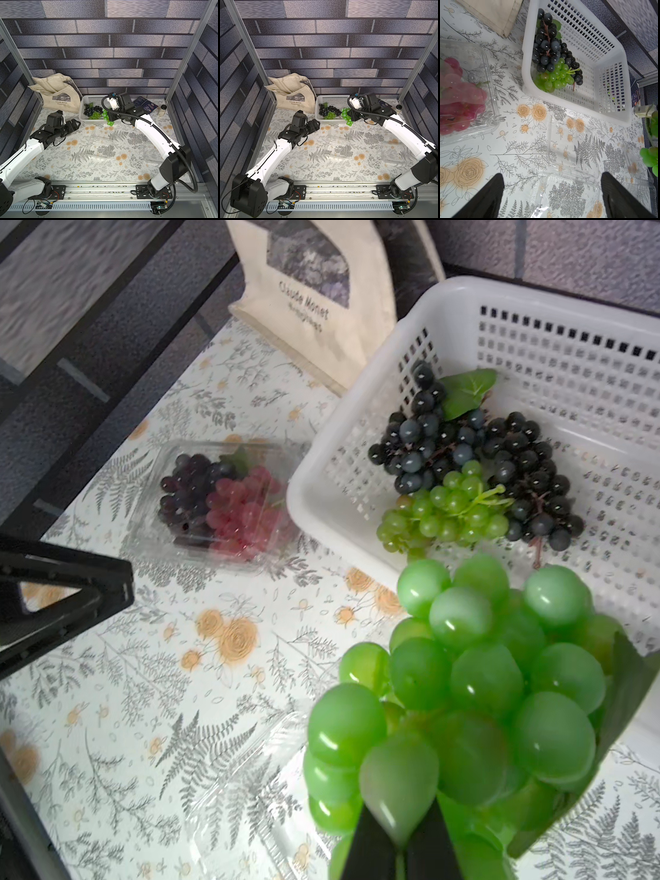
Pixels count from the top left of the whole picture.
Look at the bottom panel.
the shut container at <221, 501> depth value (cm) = 41
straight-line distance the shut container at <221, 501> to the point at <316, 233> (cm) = 26
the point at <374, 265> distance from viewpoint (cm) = 35
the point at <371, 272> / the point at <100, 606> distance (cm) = 34
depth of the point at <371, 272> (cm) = 36
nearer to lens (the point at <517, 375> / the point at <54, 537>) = point at <517, 375>
